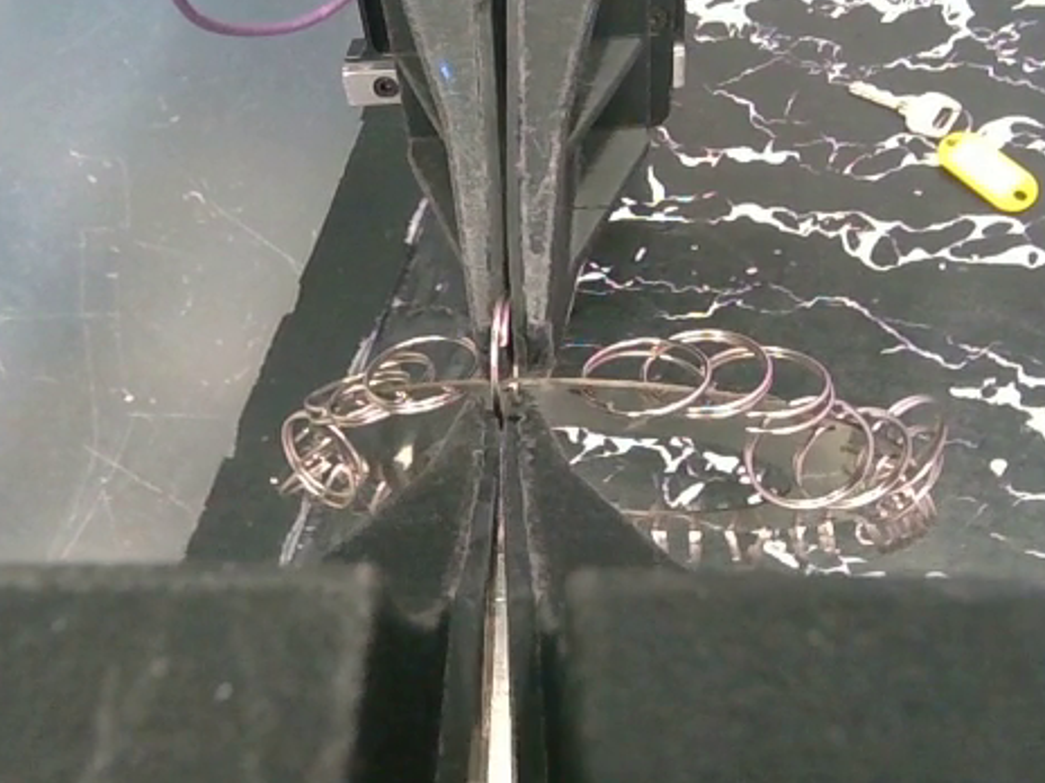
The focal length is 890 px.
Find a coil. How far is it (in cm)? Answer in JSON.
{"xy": [899, 433], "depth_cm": 37.5}
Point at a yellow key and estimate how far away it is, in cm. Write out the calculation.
Position in the image: (969, 156)
Endpoints: (944, 137), (1032, 203)
Size in the image = √((1032 - 944)² + (203 - 137)²) = 110 px
Physical size ≈ 5.0 cm
Distance from the camera = focal length × physical size / size in the image = 890 × 5.0 / 110 = 40.5 cm
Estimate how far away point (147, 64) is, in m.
0.58
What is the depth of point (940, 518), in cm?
35.8
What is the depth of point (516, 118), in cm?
14.4
